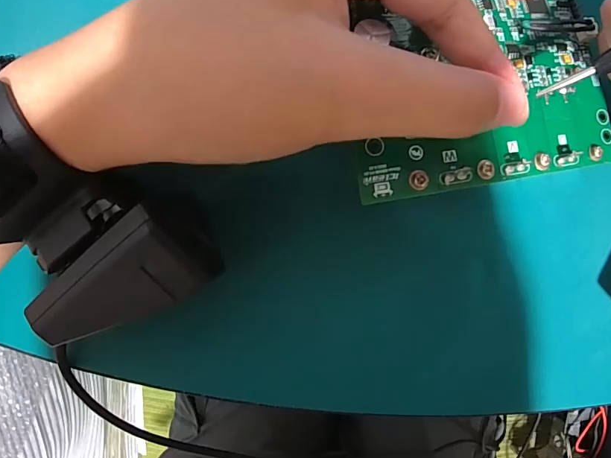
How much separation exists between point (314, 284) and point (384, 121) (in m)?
0.079

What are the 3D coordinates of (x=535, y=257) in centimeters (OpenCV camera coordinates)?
(9.3, 1.3, 17.0)

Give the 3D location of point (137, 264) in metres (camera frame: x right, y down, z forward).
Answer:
(-0.047, 0.010, 0.121)

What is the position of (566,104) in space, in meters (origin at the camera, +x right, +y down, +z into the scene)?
(0.101, -0.048, 0.153)

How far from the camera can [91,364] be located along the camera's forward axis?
6.54 inches

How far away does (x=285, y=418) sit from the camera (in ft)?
1.480

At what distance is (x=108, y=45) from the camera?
93mm

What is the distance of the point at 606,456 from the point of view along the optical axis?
0.743 meters

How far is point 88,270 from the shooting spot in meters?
0.123

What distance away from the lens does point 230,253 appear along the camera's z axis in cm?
16.4

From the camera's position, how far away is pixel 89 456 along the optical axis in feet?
2.230

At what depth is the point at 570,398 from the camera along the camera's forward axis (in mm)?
169

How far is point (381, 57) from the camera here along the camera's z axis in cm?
9.8
